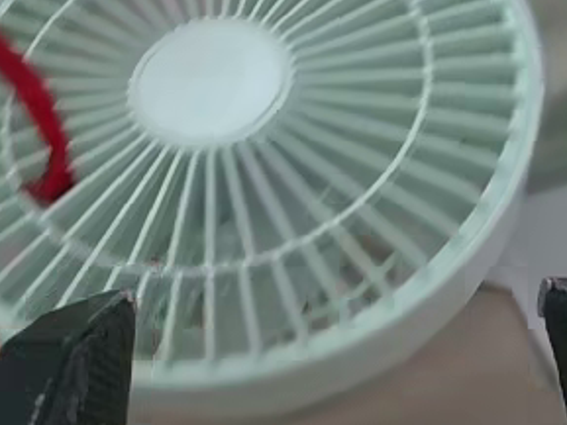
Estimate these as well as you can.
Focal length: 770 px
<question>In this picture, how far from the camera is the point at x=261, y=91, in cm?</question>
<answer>It's about 17.3 centimetres away.</answer>
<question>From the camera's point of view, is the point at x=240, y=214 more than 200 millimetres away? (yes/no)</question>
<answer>no</answer>
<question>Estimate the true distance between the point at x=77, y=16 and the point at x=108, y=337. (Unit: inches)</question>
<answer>The distance is about 5.0 inches.</answer>
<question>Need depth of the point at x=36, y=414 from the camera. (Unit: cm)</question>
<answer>Its depth is about 6.6 centimetres.</answer>
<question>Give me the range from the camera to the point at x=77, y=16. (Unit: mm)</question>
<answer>Around 194 millimetres.</answer>
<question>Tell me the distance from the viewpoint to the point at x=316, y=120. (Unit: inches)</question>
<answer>I'd estimate 6.6 inches.</answer>
